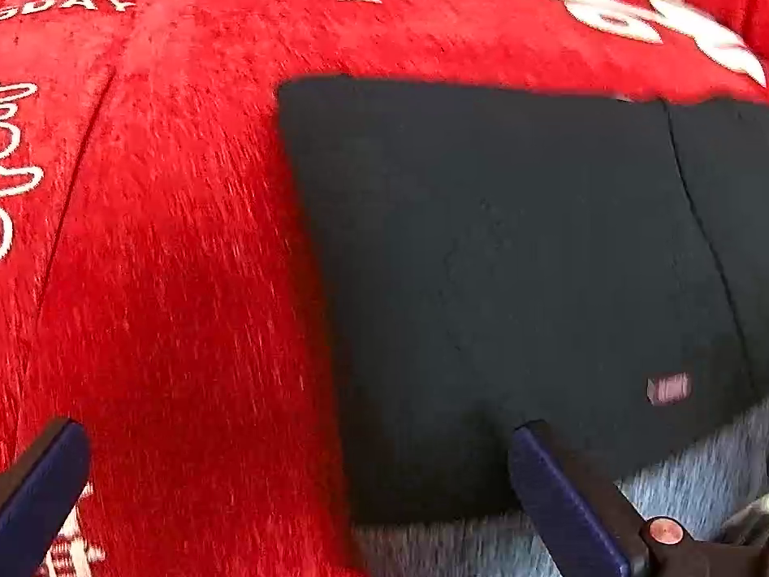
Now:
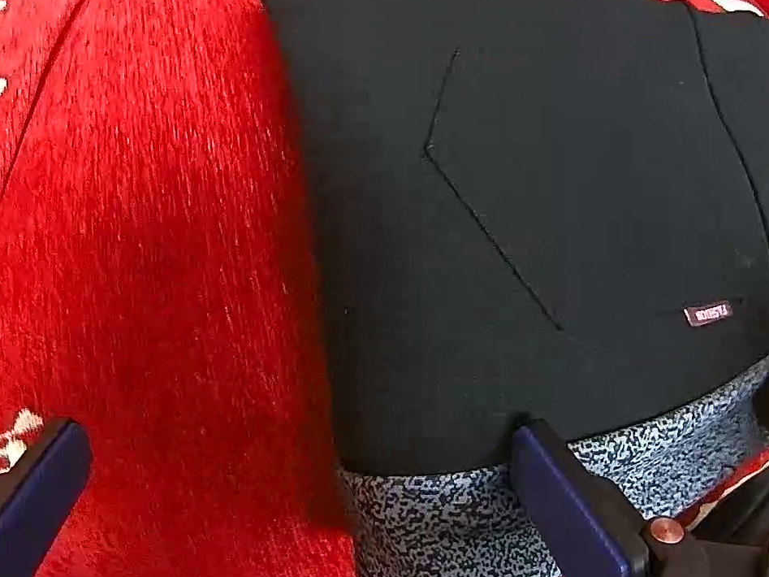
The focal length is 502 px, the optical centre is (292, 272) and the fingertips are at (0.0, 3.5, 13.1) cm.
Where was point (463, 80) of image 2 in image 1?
[459, 199]
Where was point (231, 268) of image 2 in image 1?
[257, 368]
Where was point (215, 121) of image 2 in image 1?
[239, 228]
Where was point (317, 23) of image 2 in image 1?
[332, 150]
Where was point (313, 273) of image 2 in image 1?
[326, 371]
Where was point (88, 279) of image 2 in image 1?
[132, 375]
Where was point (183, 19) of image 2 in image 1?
[206, 120]
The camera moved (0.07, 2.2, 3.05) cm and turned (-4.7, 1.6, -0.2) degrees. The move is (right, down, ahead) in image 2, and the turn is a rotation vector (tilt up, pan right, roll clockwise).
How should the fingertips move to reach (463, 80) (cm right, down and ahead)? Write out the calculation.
Same point in image 1: (459, 199)
Lens distortion: too large to triangulate
Estimated depth ≈ 14.0 cm
Right of the camera ≈ 5.2 cm
Down from the camera ≈ -5.9 cm
From the fingertips = (right, down, depth) - fingertips = (5.2, -5.9, 14.0) - (0.0, 3.5, 13.1) = (5.2, -9.4, 0.9) cm
Would the fingertips close on that exact spot? no
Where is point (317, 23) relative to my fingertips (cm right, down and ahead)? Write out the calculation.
Same point in image 1: (332, 150)
Lens distortion: too large to triangulate
Estimated depth ≈ 15.0 cm
Right of the camera ≈ 0.8 cm
Down from the camera ≈ -8.2 cm
From the fingertips = (right, down, depth) - fingertips = (0.8, -8.2, 15.0) - (0.0, 3.5, 13.1) = (0.8, -11.7, 1.9) cm
Would the fingertips close on that exact spot? no
